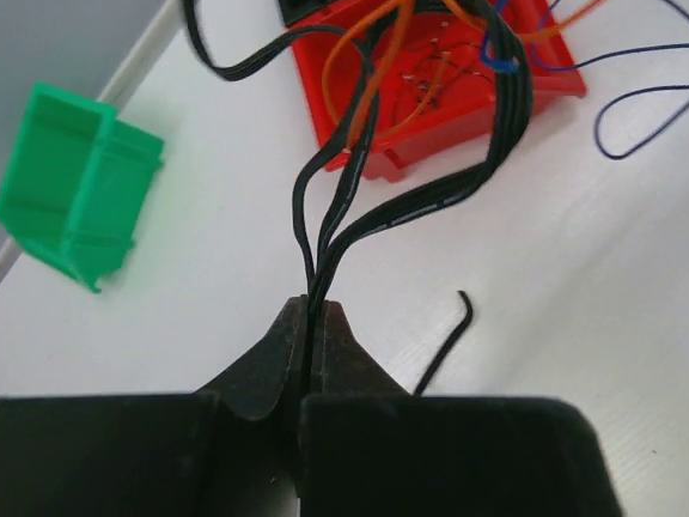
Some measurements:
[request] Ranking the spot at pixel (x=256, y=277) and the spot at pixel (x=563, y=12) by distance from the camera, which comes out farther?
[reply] the spot at pixel (x=256, y=277)
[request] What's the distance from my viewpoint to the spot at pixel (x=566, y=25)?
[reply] 346 mm
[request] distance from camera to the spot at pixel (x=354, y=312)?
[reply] 391 mm
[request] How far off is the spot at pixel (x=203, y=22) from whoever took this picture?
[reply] 481 mm
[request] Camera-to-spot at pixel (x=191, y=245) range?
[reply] 461 mm
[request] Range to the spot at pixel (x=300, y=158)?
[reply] 422 mm
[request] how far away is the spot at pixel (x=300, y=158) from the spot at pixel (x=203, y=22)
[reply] 199 mm
